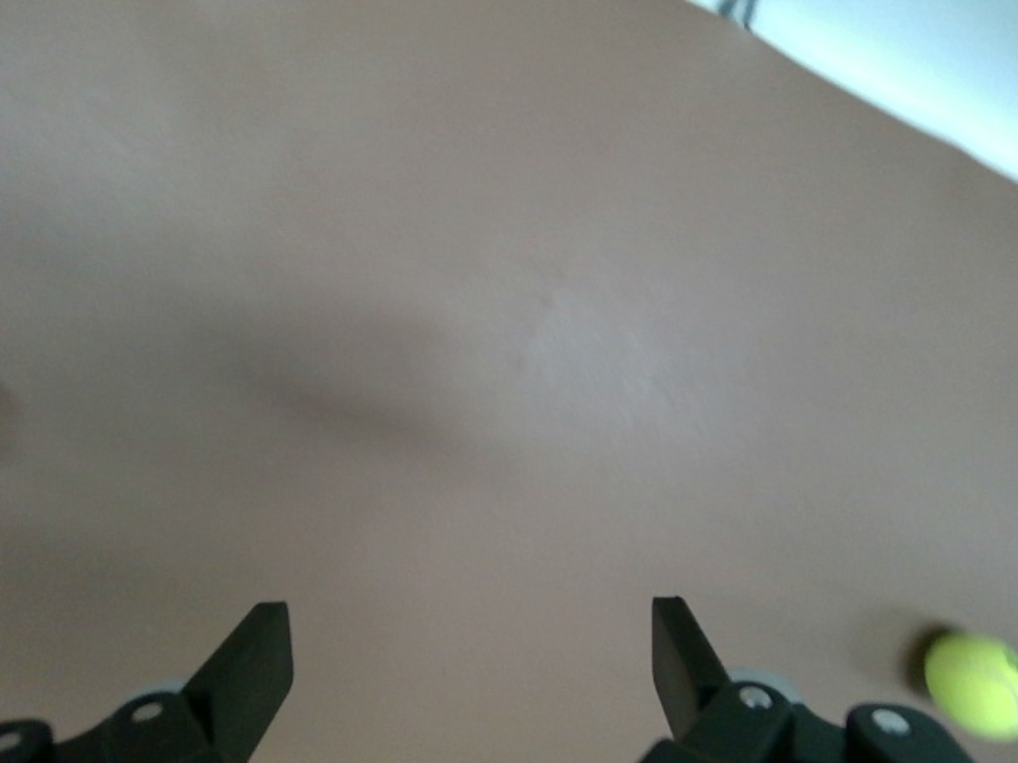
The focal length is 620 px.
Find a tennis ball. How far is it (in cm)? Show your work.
Pixel: (971, 668)
Edge pixels: (971, 635), (971, 732)
Size in the image = 732 - 635 = 97 px
True size ≈ 6.6 cm
Distance = focal length · true size / size in the image = 620 · 6.6 / 97 = 42.2 cm
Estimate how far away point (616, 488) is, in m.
0.444
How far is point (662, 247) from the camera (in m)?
0.432
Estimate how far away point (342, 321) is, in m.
0.417
